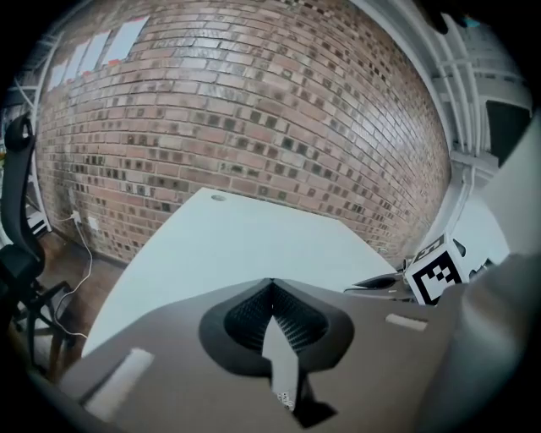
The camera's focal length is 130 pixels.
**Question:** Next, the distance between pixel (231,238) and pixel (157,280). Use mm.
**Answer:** 171 millimetres

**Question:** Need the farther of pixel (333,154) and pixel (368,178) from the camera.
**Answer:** pixel (368,178)

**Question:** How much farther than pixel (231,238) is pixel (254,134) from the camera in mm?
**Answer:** 194 millimetres

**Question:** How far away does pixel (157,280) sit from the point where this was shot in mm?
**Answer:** 136 millimetres

